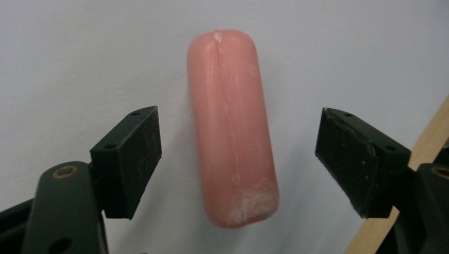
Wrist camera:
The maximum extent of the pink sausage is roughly 3 inches.
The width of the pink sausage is 1 inch.
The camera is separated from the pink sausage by 3 inches.
